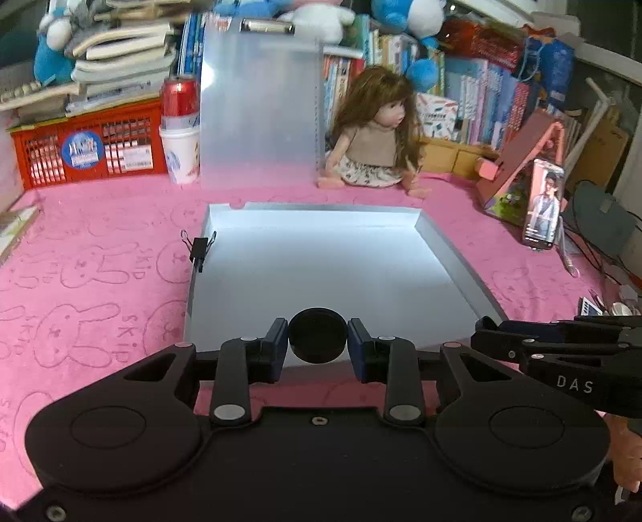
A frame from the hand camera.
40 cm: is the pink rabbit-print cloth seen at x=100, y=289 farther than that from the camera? Nope.
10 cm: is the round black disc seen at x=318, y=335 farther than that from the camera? Yep.
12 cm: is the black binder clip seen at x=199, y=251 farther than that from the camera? Yep.
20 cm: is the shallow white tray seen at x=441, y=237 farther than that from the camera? Yep.
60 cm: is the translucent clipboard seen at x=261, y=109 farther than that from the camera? Nope.
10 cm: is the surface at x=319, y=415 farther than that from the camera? Nope.
